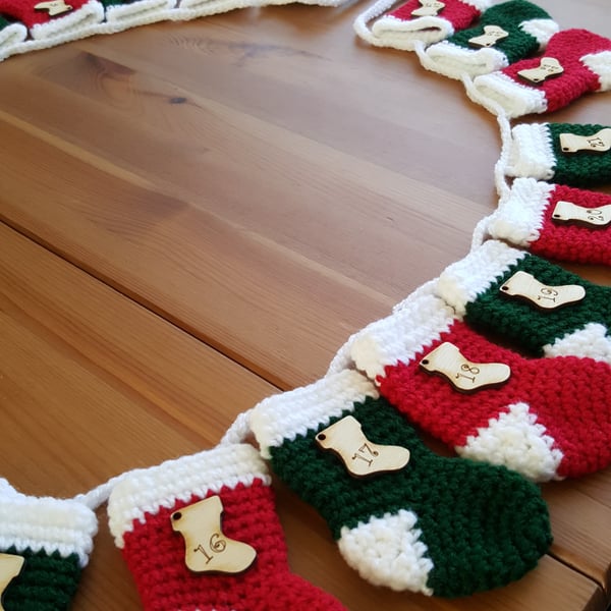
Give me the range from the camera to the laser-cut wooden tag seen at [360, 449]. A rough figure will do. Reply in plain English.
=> The laser-cut wooden tag seen at [360, 449] appears at a camera distance of 38 cm.
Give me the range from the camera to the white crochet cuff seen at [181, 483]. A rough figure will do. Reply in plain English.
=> The white crochet cuff seen at [181, 483] appears at a camera distance of 37 cm.
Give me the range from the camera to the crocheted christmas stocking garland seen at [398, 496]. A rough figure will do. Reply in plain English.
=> The crocheted christmas stocking garland seen at [398, 496] appears at a camera distance of 37 cm.
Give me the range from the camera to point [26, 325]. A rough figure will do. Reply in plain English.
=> Point [26, 325] appears at a camera distance of 43 cm.
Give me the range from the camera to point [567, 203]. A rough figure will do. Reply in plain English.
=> Point [567, 203] appears at a camera distance of 46 cm.
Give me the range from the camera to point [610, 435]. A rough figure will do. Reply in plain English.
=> Point [610, 435] appears at a camera distance of 38 cm.
